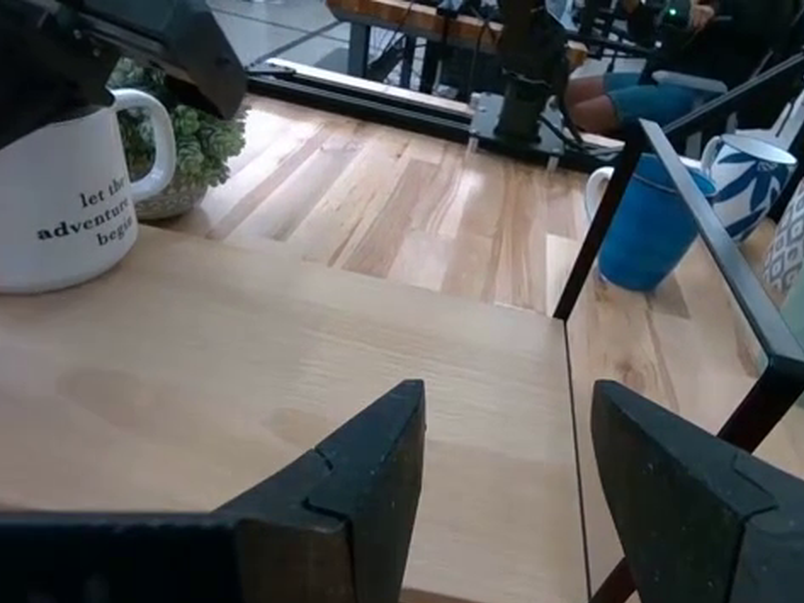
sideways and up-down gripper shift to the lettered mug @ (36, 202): left 8.5 in, then up 0.6 in
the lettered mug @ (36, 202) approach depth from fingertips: 6.5 in
